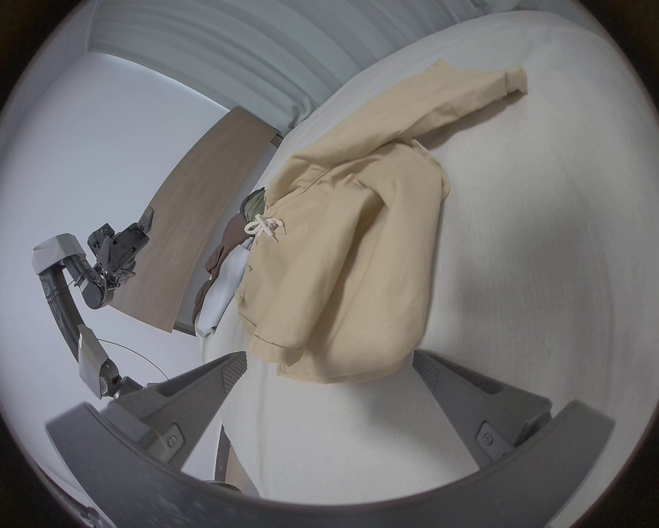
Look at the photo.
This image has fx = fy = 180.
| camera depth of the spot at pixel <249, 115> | 101.8cm. |
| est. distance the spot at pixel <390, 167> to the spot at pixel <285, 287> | 12.8cm. |
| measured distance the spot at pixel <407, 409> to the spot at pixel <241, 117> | 161.5cm. |
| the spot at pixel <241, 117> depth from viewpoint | 98.5cm. |
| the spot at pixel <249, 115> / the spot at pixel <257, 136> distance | 21.0cm. |
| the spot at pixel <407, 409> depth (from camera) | 7.4cm. |
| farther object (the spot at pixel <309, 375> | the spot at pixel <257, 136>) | The spot at pixel <257, 136>. |
